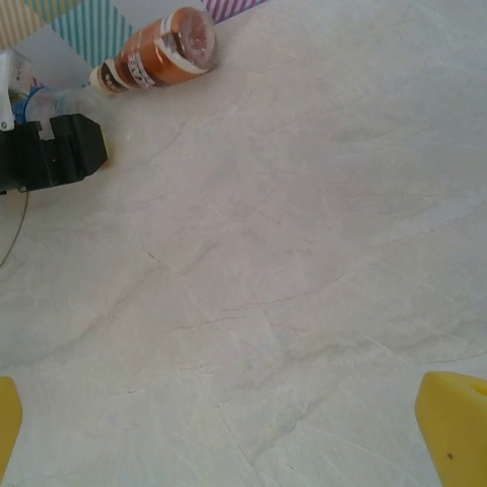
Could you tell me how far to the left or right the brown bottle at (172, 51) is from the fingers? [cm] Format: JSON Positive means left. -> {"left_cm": 3.7}
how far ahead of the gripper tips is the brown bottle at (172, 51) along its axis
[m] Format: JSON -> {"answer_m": 0.329}
